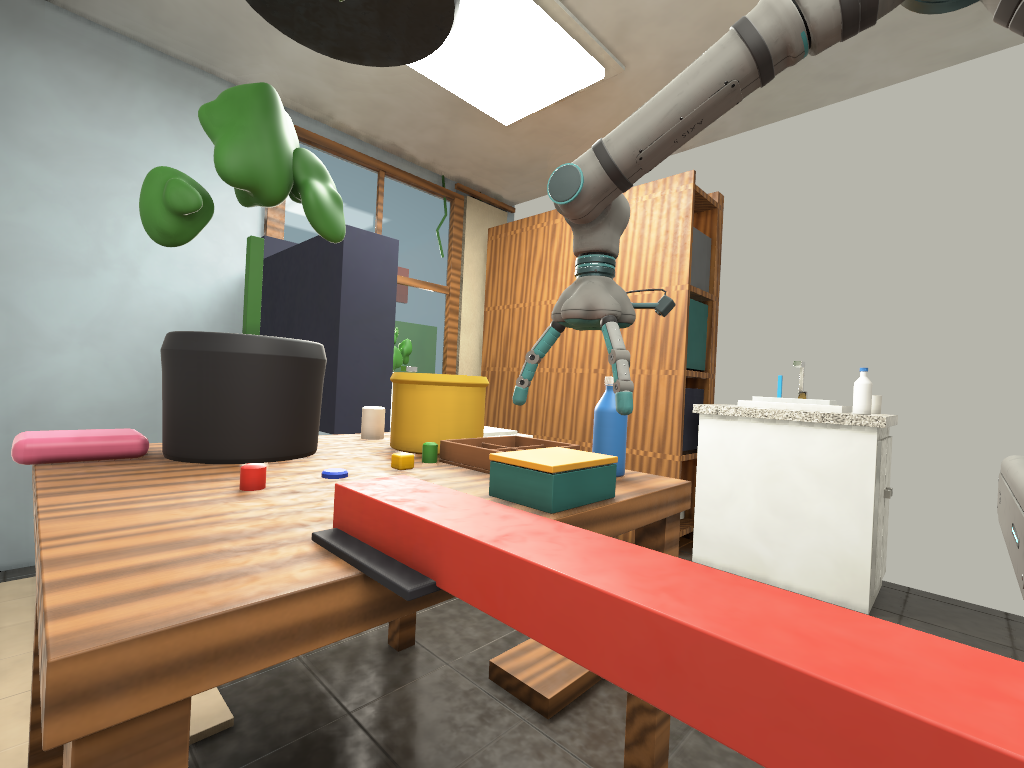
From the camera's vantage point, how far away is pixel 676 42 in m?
2.21

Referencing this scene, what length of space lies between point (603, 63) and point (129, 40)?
238.7 cm

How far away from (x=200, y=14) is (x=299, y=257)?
1172 mm

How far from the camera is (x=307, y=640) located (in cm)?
42.4

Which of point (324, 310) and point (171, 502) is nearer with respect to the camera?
point (171, 502)

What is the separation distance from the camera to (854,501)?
214.0 centimetres

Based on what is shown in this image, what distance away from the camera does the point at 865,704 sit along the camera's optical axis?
209 mm

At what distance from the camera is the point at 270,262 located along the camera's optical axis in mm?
2593

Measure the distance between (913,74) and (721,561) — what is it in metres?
2.67

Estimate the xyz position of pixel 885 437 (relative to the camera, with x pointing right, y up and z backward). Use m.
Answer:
(1.842, -0.264, -2.307)

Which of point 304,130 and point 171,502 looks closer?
point 171,502

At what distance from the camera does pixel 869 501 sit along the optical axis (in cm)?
210.2

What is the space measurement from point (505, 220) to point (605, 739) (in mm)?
3835

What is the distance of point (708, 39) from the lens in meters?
2.18

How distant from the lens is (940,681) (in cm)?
22.2

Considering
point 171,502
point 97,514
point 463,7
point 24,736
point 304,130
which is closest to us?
point 97,514

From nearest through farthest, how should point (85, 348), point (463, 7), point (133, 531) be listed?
point (133, 531) → point (463, 7) → point (85, 348)

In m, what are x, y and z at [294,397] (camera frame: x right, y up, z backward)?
(-0.481, -0.030, -1.035)

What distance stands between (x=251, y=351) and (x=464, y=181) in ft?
10.84

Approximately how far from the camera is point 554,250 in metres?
3.42

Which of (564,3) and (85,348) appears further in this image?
(85,348)

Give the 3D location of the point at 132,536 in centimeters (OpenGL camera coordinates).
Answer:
(-42.9, -17.3, -52.9)

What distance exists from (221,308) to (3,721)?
200.9cm
